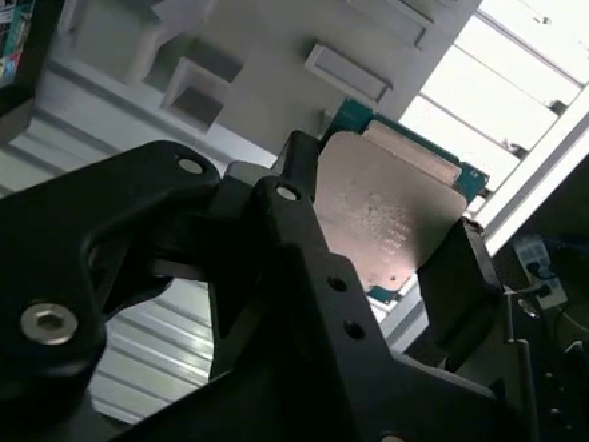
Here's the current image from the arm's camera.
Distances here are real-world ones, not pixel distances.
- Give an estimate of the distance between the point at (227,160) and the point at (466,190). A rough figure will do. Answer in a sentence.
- Going straight from the point at (227,160) to the point at (466,190) covers 0.28 m.
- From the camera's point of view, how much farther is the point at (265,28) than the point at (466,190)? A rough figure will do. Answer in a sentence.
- The point at (265,28) is more remote from the camera than the point at (466,190) by 0.20 m.
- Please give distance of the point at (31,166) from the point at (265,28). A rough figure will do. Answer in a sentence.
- Going straight from the point at (31,166) to the point at (265,28) covers 0.22 m.
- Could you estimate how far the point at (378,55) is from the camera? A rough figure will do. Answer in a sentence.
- The picture puts the point at (378,55) at a depth of 0.34 m.
